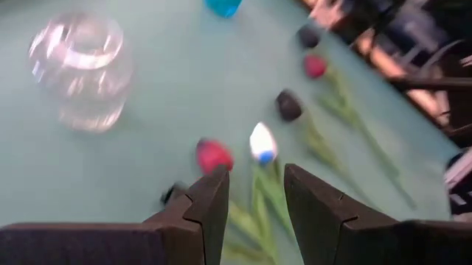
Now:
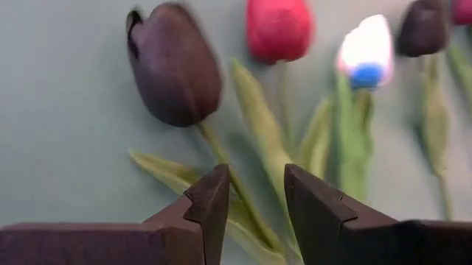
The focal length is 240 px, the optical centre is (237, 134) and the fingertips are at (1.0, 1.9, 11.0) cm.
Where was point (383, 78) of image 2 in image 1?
[274, 155]
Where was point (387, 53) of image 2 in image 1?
[270, 143]
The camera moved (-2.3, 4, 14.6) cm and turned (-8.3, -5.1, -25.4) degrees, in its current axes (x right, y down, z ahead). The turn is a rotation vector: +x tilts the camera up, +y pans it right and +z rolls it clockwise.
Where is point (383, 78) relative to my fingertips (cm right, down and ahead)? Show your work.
In image 1: (274, 155)
Lens distortion: small
With the camera's turn undone = (274, 155) rotated by (8.3, 5.1, 25.4) degrees = (290, 140)
Disparity in x = 290 - 383 = -93 px
Pixels from centre = 290 - 237 = 53 px
Depth = (focal length * move right - pixels from centre * move ahead) / disparity = (240 * (-2.3) - 53 * 14.6) / (-93) = (-552 - 773.8) / (-93) = -1325.8 / (-93) = 14.3 cm
Right of the camera = (x - centre x) * depth / focal length = (383 - 237) * 14.3 / 240 = 8.7 cm
Down from the camera = (y - centre y) * depth / focal length = (78 - 134) * 14.3 / 240 = -3.3 cm
From the fingertips = (right, down, depth) - fingertips = (8.7, -3.3, 14.3) - (1.0, 1.9, 11.0) = (7.7, -5.2, 3.3) cm
If I closed now, would that point be between the fingertips? no
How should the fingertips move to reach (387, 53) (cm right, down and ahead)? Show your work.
In image 1: (270, 143)
Lens distortion: small
With the camera's turn undone = (270, 143) rotated by (8.3, 5.1, 25.4) degrees = (292, 127)
Disparity in x = 292 - 387 = -95 px
Pixels from centre = 292 - 237 = 55 px
Depth = (focal length * move right - pixels from centre * move ahead) / disparity = (240 * (-2.3) - 55 * 14.6) / (-95) = (-552 - 803) / (-95) = -1355 / (-95) = 14.3 cm
Right of the camera: about 9.1 cm
Down from the camera: about -4.9 cm
From the fingertips = (right, down, depth) - fingertips = (9.1, -4.9, 14.3) - (1.0, 1.9, 11.0) = (8.1, -6.8, 3.3) cm
If I closed now, would that point be between the fingertips? no
